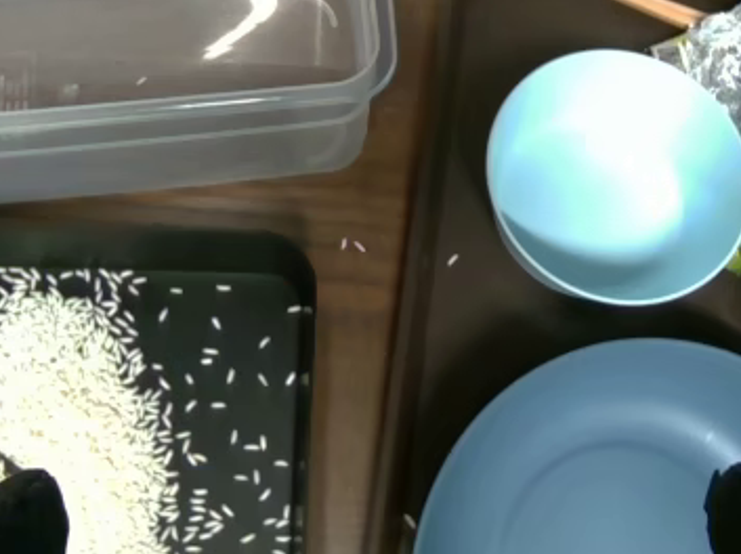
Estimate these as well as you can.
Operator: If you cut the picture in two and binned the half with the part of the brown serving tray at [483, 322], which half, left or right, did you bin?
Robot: Right
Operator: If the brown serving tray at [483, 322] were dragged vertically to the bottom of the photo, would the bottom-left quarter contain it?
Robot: No
